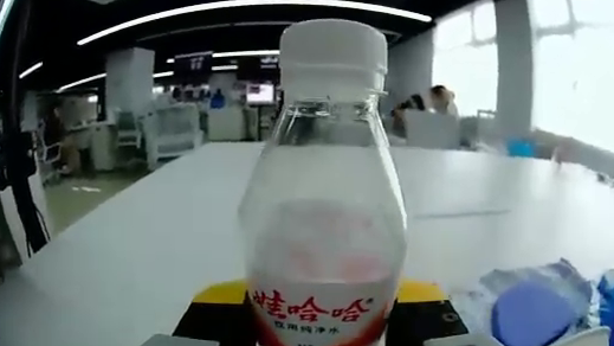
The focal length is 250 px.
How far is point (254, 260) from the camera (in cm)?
6.5
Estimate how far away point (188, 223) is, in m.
0.31
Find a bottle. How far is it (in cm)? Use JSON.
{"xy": [323, 211], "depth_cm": 6.2}
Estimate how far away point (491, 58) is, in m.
2.39
